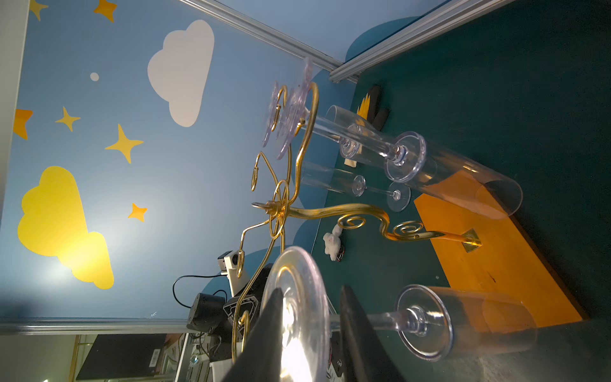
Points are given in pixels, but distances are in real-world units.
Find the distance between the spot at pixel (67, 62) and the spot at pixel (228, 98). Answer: 42.5 centimeters.
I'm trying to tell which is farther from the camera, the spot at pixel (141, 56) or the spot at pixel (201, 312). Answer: The spot at pixel (141, 56).
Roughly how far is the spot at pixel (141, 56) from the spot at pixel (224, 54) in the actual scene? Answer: 23.9 centimeters.
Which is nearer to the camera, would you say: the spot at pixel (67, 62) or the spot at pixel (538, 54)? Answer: The spot at pixel (538, 54).
